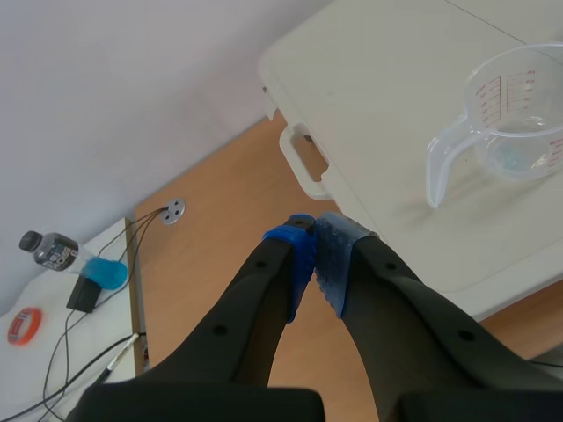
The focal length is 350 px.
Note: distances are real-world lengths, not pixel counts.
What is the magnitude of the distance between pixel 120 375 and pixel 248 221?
1.291 ft

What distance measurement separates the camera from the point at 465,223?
0.32 m

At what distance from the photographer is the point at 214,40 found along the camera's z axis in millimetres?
701

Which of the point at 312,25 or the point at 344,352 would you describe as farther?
the point at 312,25

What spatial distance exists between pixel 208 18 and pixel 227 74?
119mm

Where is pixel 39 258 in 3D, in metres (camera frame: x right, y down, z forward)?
(-0.471, 0.080, 0.659)

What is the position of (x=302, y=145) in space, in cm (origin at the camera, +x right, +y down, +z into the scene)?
(2.5, -10.1, 48.4)

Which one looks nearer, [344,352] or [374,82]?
[374,82]

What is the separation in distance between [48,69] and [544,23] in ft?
2.52

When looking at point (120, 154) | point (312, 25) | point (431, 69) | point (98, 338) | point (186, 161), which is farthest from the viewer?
point (186, 161)

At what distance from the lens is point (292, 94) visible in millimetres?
515

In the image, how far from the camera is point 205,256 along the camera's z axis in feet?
2.40

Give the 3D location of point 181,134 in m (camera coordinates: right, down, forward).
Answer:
(-0.246, -0.199, 0.830)

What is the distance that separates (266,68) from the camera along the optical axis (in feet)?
1.89

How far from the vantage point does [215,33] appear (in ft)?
2.28

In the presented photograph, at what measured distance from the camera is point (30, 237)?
0.64 meters

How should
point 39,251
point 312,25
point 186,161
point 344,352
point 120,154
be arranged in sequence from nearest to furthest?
1. point 344,352
2. point 312,25
3. point 39,251
4. point 120,154
5. point 186,161

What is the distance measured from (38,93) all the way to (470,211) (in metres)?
0.76

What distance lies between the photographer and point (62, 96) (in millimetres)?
672

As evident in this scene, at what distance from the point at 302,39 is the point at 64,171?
0.60 m

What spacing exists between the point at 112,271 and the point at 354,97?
0.65 metres

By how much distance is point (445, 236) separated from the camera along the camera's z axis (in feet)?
1.06

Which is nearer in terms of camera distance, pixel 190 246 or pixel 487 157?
pixel 487 157
